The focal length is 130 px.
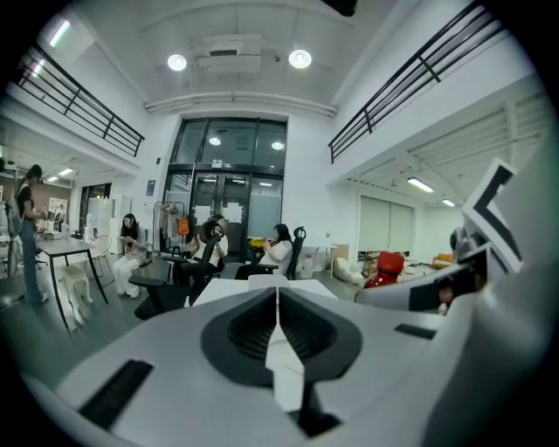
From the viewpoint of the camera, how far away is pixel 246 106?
122.52 inches

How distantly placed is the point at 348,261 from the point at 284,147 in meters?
3.913

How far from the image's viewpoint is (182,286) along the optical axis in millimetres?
1032

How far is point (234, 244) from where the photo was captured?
335.7 centimetres

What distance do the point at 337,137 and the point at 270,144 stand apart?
193.6 centimetres

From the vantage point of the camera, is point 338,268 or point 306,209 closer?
point 338,268

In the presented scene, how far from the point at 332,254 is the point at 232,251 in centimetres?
257.7

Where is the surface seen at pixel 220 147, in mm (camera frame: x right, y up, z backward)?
(-1743, 2294, -3408)

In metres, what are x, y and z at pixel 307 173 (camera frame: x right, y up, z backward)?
(0.784, 1.395, -3.436)

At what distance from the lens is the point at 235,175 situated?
339.0cm

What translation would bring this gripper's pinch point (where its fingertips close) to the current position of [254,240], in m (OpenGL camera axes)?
(-0.617, -0.354, -3.100)

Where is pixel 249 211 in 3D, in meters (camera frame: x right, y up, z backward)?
(-0.799, 0.332, -3.466)

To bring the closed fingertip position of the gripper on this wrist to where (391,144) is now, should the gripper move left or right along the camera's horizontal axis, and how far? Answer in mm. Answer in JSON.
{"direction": "right", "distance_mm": 1633}

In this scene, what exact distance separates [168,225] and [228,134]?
3.130 metres

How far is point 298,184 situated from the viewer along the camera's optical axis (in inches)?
133.75

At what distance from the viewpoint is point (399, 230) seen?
4.098m

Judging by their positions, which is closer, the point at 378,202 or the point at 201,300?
the point at 201,300

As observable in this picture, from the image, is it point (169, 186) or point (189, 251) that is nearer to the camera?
point (189, 251)

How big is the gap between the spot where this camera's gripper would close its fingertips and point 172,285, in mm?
1482

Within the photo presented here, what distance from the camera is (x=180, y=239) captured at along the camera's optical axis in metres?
3.102

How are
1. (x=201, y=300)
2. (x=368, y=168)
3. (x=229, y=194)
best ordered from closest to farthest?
1. (x=201, y=300)
2. (x=368, y=168)
3. (x=229, y=194)

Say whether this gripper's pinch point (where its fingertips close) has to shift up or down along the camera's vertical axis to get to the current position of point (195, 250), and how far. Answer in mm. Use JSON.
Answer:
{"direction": "down", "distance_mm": 353}

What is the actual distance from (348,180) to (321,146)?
51.30 inches

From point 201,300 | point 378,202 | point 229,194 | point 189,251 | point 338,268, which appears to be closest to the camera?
point 201,300

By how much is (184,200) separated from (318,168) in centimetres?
384.8

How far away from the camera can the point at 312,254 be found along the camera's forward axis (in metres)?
3.021

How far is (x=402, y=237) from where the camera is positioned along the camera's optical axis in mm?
4126
